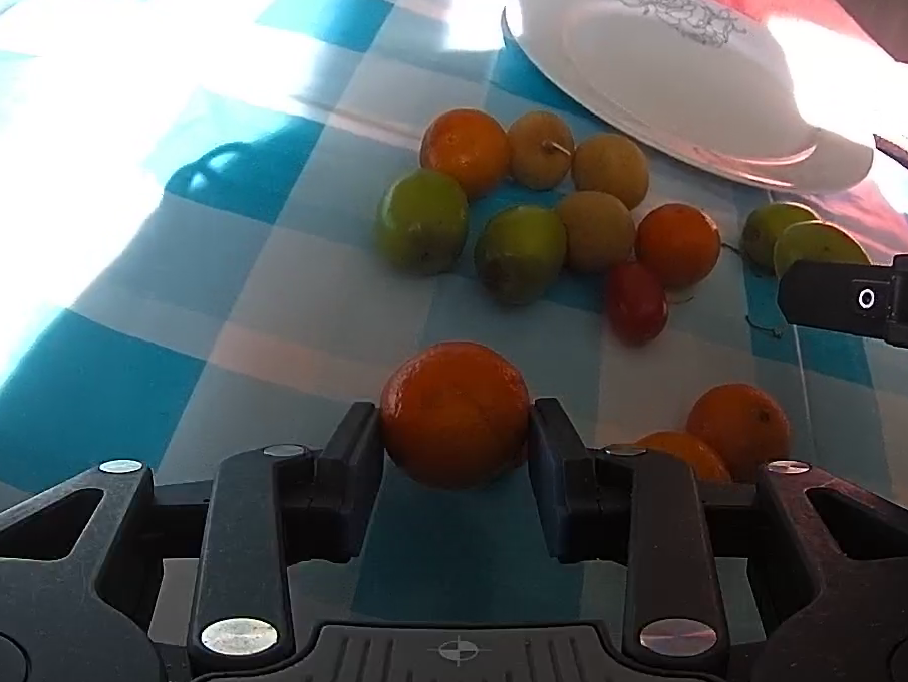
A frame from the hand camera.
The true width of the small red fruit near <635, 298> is 2.1 centimeters.
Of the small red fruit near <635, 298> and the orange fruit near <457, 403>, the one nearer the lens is the orange fruit.
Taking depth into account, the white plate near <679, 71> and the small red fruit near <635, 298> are 19.1 centimeters apart.
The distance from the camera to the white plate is 38.0 centimeters.
